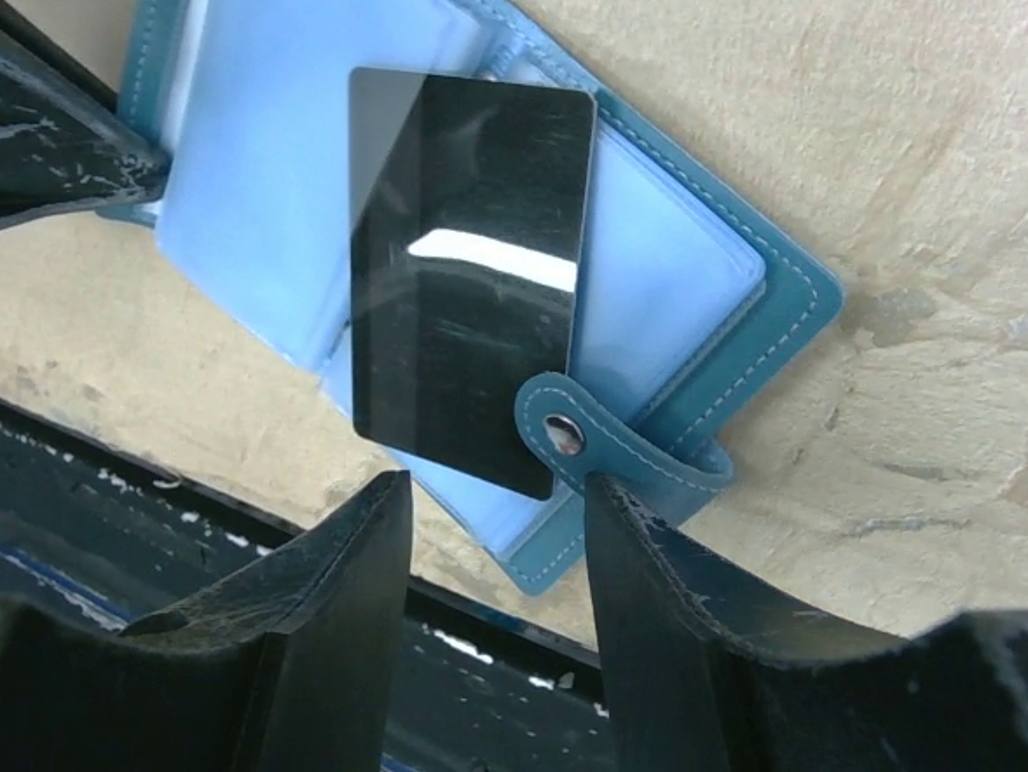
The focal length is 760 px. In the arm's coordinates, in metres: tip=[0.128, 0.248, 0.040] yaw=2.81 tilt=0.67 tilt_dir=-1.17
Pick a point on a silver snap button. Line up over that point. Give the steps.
Silver snap button: at (564, 435)
Where the gripper would land: (533, 462)
Gap right in the picture ≈ 0.008 m
Gap up in the picture ≈ 0.009 m
Picture right, in the arm's axes = (cos(yaw), sin(yaw)) = (cos(2.81), sin(2.81)) = (-0.946, 0.326)
Picture up, in the arm's axes = (-sin(yaw), cos(yaw)) = (-0.326, -0.946)
Move = gap right * picture right + gap up * picture up = 0.008 * (-0.946, 0.326) + 0.009 * (-0.326, -0.946) = (-0.011, -0.006) m
New position = tip + move = (0.128, 0.248) + (-0.011, -0.006) = (0.117, 0.242) m
Length of the move = sqrt((-0.011)^2 + (-0.006)^2) = 0.013 m
Lined up to begin with (within 0.02 m)? 0.013 < 0.02, so yes
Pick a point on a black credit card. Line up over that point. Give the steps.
Black credit card: at (472, 147)
Where the gripper would land: (533, 462)
Gap right in the picture ≈ -0.013 m
Gap up in the picture ≈ 0.064 m
Picture right, in the arm's axes = (cos(yaw), sin(yaw)) = (cos(2.81), sin(2.81)) = (-0.946, 0.326)
Picture up, in the arm's axes = (-sin(yaw), cos(yaw)) = (-0.326, -0.946)
Move = gap right * picture right + gap up * picture up = -0.013 * (-0.946, 0.326) + 0.064 * (-0.326, -0.946) = (-0.009, -0.065) m
New position = tip + move = (0.128, 0.248) + (-0.009, -0.065) = (0.119, 0.183) m
Length of the move = sqrt((-0.009)^2 + (-0.065)^2) = 0.066 m
Lined up to begin with (within 0.02 m)? 0.066 >= 0.02, so no
